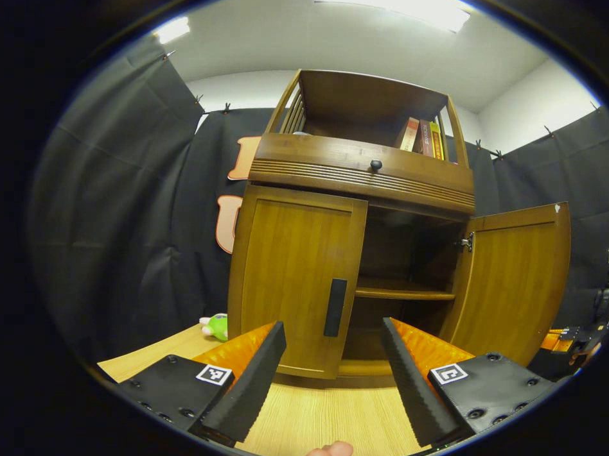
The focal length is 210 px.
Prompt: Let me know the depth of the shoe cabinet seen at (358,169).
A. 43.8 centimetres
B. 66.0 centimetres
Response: A

